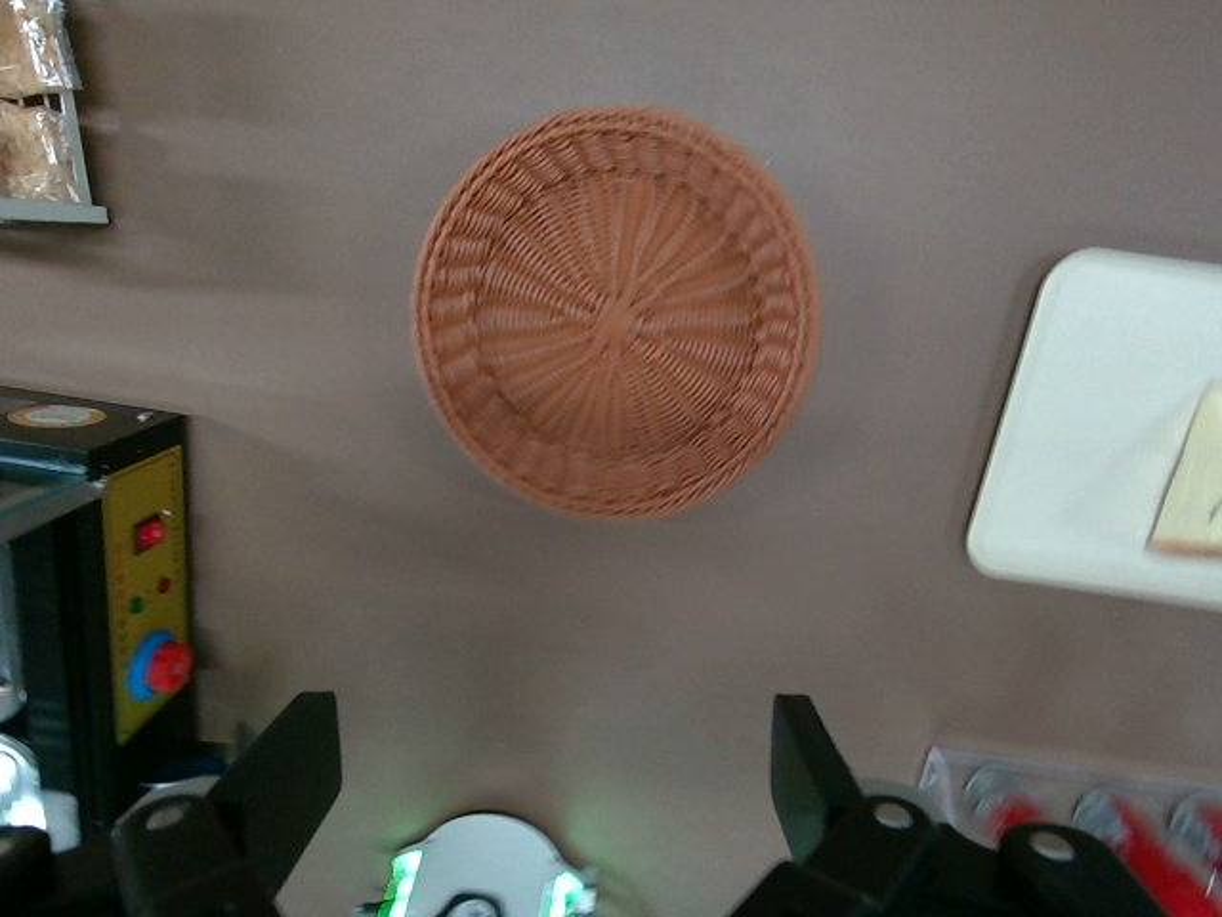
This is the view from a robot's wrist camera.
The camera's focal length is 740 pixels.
Is the tray at pixel column 1089, row 421 closest to the right or left edge of the photo? Answer in JSON.
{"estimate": "right"}
To push the tray at pixel column 1089, row 421 out of the shot without it ever being centred, should the camera turn left or right? Answer in JSON.
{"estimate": "left"}
